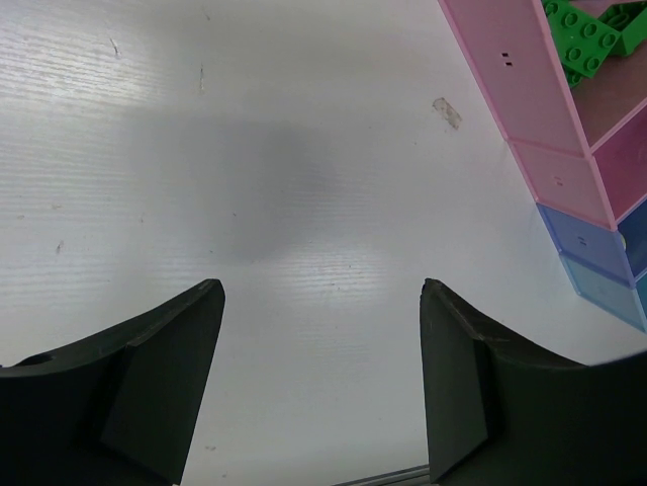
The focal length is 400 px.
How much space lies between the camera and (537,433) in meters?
0.052

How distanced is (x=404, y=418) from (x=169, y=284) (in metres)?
0.285

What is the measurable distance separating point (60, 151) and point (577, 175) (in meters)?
0.331

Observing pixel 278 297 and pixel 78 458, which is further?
pixel 278 297

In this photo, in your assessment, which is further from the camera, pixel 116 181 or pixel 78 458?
pixel 116 181

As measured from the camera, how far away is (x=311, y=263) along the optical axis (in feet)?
0.993

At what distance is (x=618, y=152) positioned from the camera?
0.332 metres

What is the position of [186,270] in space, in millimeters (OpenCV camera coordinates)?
(-94, 16, 271)

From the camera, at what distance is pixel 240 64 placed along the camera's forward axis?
233 millimetres

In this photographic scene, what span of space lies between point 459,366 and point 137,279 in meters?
0.232

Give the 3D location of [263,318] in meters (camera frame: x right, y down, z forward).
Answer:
(-0.046, 0.055, 0.307)

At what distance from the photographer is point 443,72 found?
10.93 inches

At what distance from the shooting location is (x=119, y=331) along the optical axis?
3.85 inches

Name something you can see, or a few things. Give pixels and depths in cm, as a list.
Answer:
- larger pink bin (512, 71): 25.2 cm

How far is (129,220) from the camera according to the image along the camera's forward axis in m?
0.246

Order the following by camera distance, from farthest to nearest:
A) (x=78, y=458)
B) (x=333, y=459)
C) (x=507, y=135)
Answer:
(x=333, y=459) > (x=507, y=135) > (x=78, y=458)

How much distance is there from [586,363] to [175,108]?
54.5 cm

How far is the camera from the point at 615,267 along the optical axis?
1.078 feet
